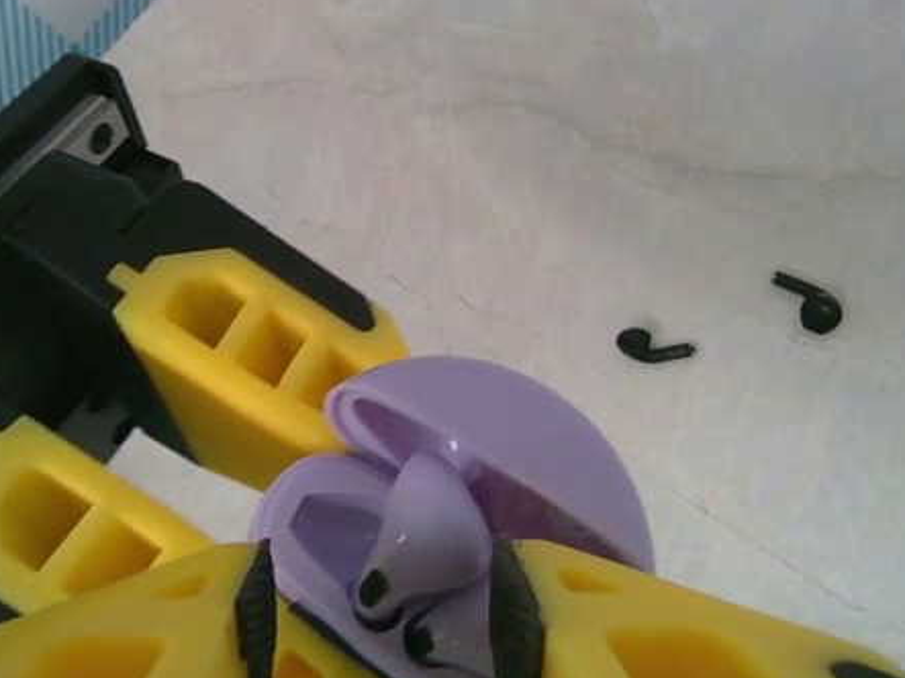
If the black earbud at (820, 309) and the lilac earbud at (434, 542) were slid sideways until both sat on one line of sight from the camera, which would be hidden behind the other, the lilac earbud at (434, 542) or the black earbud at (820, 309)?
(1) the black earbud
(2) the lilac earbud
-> 1
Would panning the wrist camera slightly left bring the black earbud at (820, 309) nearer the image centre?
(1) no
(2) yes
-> 1
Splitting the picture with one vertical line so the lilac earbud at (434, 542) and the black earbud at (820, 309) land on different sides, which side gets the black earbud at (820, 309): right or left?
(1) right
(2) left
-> 1
